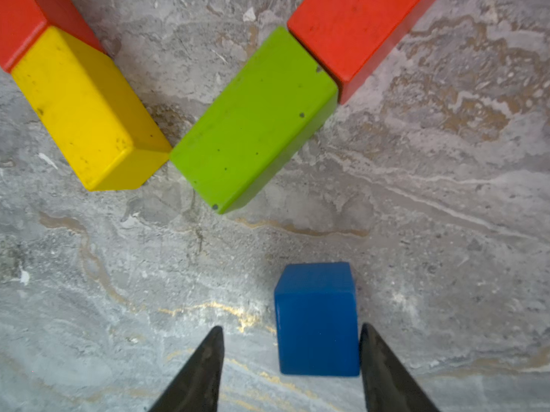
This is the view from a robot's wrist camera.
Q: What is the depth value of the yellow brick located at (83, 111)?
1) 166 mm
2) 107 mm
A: 2) 107 mm
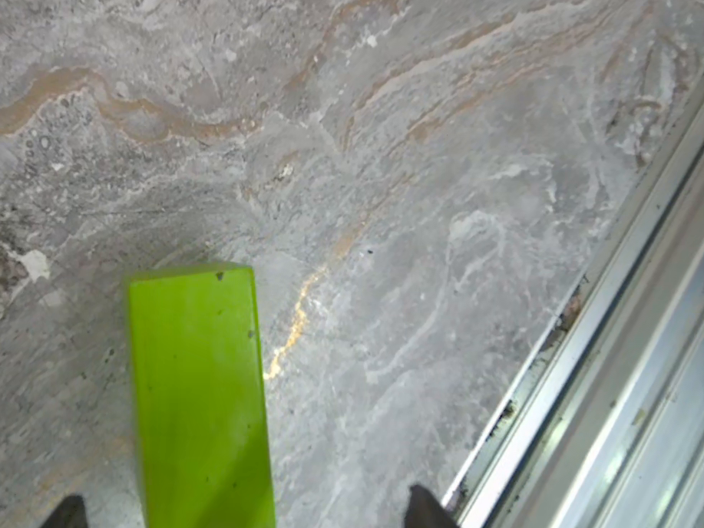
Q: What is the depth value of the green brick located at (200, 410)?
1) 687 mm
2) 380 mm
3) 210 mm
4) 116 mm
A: 4) 116 mm
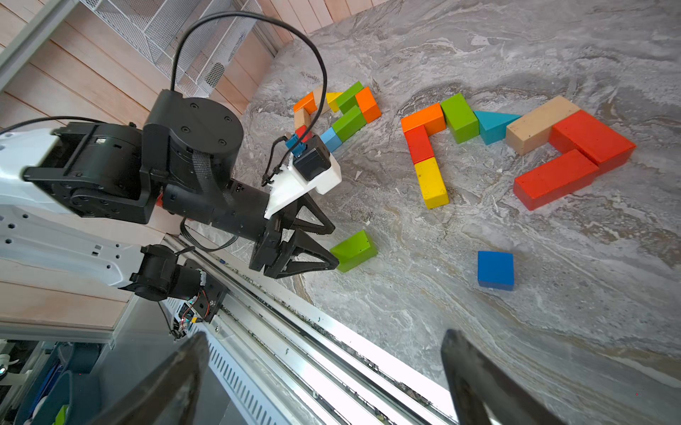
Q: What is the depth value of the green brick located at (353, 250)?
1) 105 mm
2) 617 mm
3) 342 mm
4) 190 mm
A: 3) 342 mm
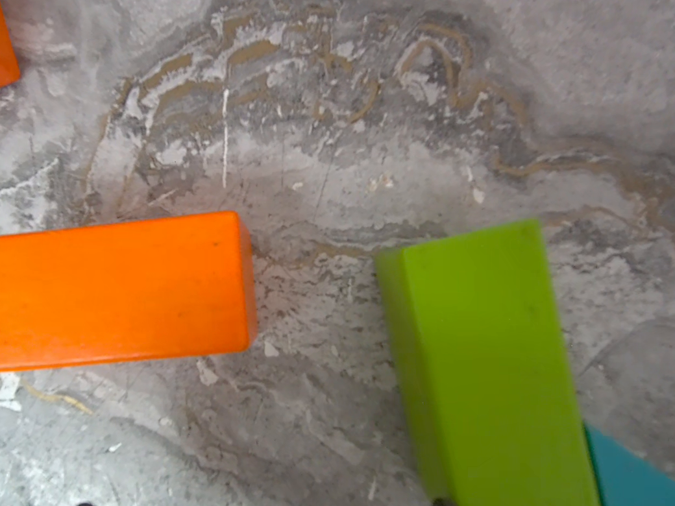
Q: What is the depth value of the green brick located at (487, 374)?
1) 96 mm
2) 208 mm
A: 1) 96 mm
